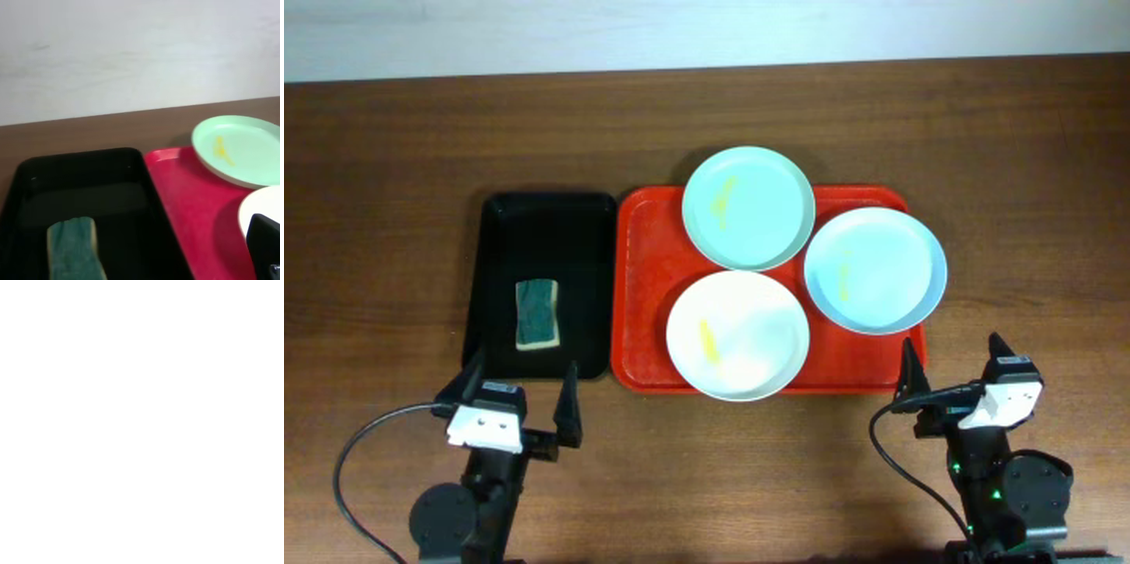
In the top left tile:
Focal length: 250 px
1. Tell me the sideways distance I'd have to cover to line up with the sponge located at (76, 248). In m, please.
Taken left-right from the claw, the sponge located at (76, 248) is located 0.049 m left.
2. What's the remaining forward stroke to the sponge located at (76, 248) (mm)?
Looking down the gripper's axis, the fingertips are behind the sponge located at (76, 248) by 112 mm.
